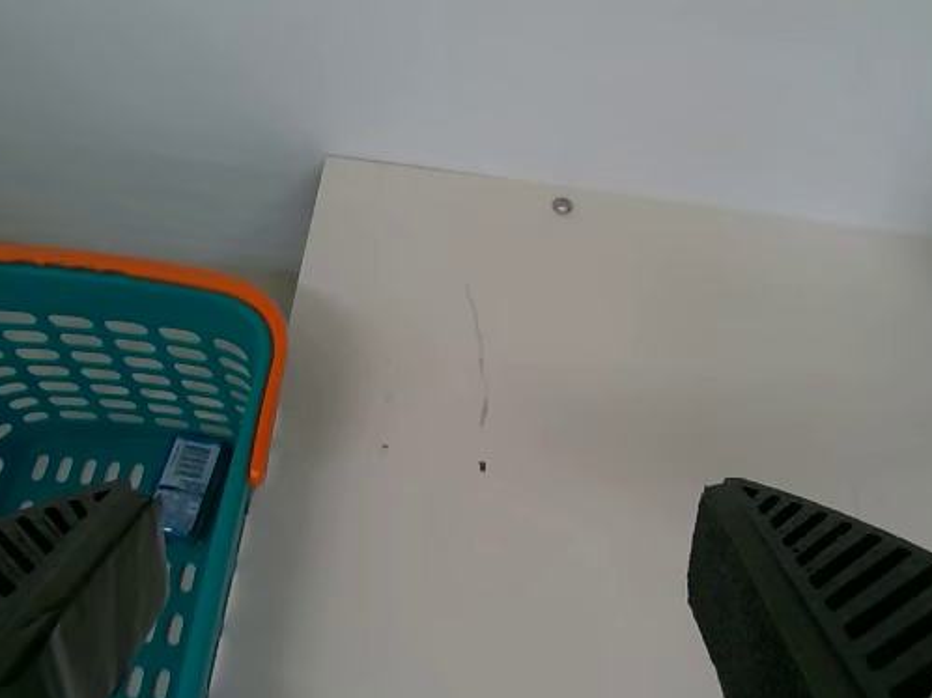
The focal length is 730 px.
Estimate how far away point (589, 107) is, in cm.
46.7
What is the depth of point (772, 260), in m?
0.517
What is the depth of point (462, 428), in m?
0.436
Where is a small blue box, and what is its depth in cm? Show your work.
Position in the image: (187, 484)
Opposite edges: (169, 532), (199, 441)
Size in pixels = √((199 - 169)² + (532 - 441)²) = 96 px
True size ≈ 7.0 cm
Depth = focal length · true size / size in pixels = 730 · 7.0 / 96 = 53.2 cm
